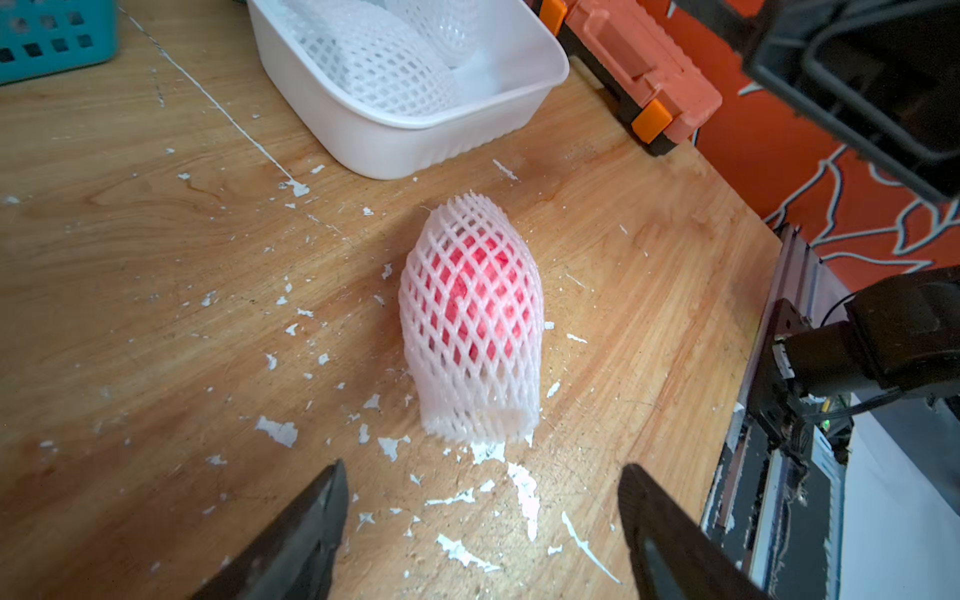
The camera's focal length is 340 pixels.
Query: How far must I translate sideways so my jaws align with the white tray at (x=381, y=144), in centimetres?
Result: left 6.5 centimetres
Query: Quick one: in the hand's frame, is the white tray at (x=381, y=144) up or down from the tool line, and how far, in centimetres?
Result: up 6.9 centimetres
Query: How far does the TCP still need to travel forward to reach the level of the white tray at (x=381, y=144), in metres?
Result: 0.163 metres
